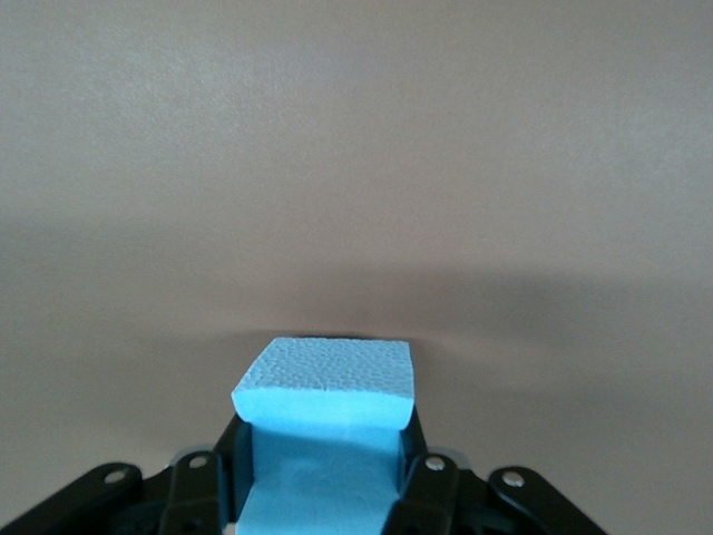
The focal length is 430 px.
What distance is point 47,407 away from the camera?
0.21 meters

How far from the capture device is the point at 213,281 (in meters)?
0.20

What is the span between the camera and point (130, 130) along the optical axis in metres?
0.19

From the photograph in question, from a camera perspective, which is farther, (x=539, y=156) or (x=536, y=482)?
(x=539, y=156)

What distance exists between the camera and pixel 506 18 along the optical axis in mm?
183

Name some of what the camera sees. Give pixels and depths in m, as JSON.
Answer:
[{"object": "blue block", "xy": [323, 429], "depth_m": 0.134}]

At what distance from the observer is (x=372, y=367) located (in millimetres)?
159

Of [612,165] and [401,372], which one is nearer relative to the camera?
[401,372]

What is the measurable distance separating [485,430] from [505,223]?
0.10m

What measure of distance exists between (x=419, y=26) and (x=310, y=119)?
0.06 m

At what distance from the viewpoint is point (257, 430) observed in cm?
13.6

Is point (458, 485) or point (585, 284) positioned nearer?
point (458, 485)

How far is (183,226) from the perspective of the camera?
0.20 metres

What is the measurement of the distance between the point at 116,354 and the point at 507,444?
0.653ft

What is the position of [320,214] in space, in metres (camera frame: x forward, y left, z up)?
(0.197, 0.018, 0.025)

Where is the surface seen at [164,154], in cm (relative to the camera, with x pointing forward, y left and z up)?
(19.3, 8.8, 5.2)

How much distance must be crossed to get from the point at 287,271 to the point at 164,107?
0.09m

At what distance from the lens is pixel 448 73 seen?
0.19m
